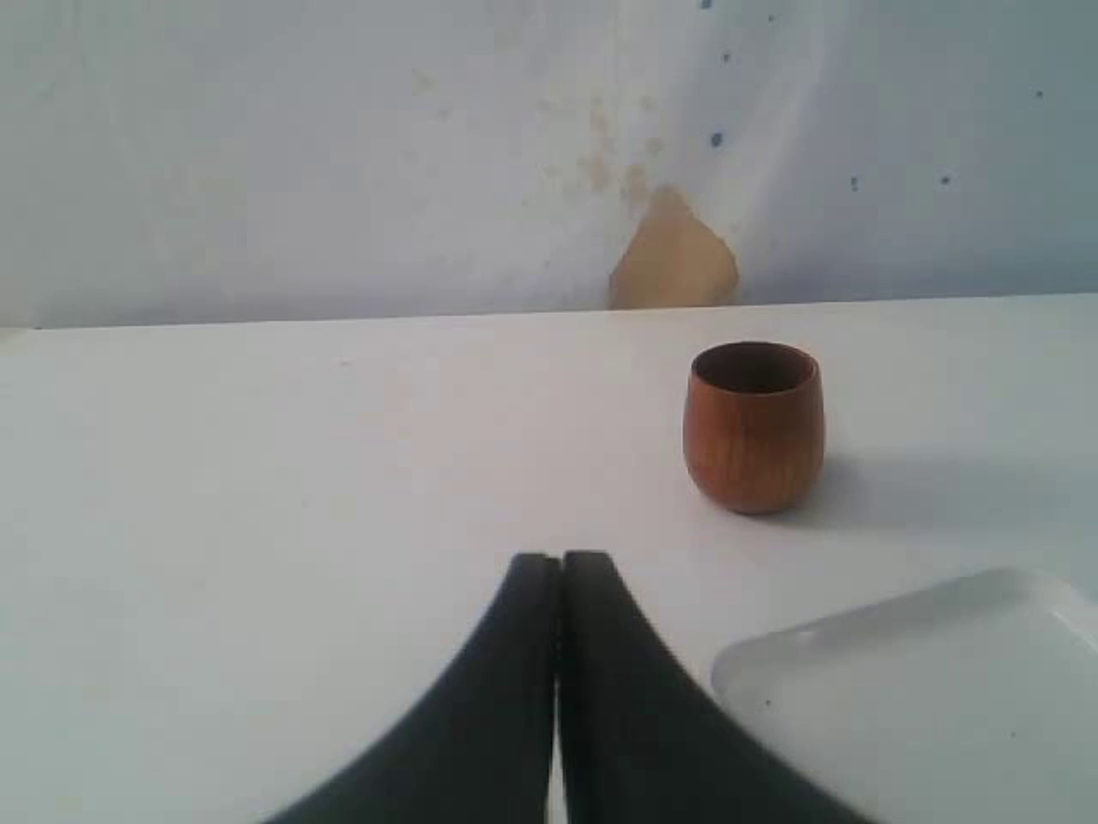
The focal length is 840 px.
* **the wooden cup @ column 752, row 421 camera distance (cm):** 41.8
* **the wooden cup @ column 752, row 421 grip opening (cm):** 7.0
